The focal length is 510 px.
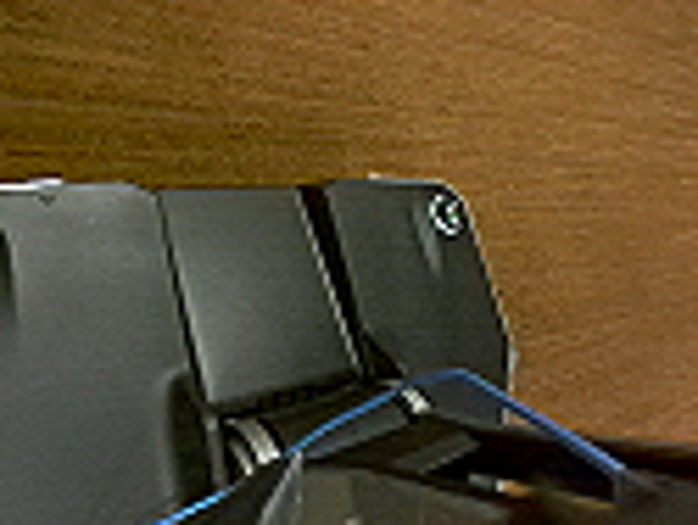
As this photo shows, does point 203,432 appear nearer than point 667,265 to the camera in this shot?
Yes

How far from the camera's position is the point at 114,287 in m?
0.467

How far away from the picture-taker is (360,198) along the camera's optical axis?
626 mm

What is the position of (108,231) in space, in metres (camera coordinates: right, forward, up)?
(-0.220, 0.479, 0.028)

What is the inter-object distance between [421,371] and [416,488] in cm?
31.0

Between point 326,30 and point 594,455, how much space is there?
97.5 cm

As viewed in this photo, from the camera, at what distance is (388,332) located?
1.915ft

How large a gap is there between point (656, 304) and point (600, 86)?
67.6 cm

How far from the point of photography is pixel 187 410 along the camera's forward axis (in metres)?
0.453

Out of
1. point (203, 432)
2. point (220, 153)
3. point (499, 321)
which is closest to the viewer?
point (203, 432)

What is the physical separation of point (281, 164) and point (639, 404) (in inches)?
42.05

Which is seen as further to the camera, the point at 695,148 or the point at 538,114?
the point at 695,148

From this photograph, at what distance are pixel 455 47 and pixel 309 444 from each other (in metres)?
1.079

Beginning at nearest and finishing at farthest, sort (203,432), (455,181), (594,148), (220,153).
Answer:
(203,432) < (220,153) < (455,181) < (594,148)

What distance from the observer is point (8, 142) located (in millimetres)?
696

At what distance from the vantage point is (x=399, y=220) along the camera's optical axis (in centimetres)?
64.6

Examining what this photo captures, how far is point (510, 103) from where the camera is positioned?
127.1cm

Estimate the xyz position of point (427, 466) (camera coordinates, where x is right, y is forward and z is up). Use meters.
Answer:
(0.053, 0.339, -0.137)

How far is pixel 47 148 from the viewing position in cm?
71.8

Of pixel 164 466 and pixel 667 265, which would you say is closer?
pixel 164 466

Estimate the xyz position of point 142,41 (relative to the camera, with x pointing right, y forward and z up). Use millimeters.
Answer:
(-326, 821, 350)

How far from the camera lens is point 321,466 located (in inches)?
14.23

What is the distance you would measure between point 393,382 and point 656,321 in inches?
46.03
